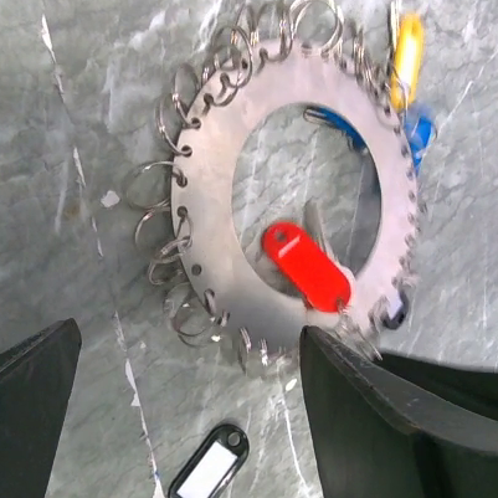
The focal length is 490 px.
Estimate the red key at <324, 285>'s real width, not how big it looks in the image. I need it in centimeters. It measures about 2.0 cm.
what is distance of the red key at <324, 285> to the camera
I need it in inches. Maybe 8.7 in.
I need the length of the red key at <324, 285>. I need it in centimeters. 4.9 cm, roughly.
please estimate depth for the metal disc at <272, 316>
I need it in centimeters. The depth is 21.9 cm.
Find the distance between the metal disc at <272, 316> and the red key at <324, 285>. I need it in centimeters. I'd say 2.8 cm.
